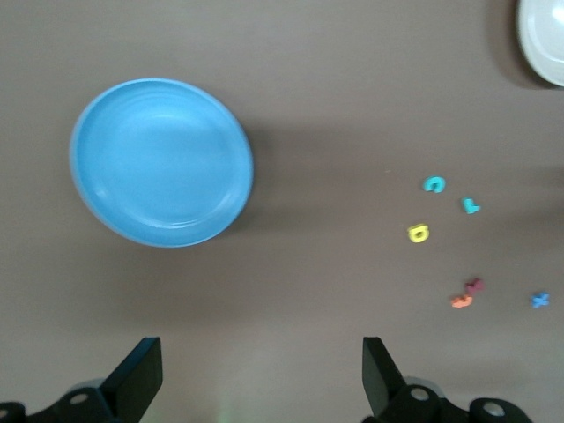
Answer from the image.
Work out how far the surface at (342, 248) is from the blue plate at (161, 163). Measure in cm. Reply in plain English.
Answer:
About 26.6 cm apart.
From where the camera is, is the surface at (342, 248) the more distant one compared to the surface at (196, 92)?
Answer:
yep
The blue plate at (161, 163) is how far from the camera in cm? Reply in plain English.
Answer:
Somewhere near 40.3 cm.
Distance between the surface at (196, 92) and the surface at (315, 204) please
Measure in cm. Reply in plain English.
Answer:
20.3 cm
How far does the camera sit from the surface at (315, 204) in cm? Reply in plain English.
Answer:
That's 45.6 cm.
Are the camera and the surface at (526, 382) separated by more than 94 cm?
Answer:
nope
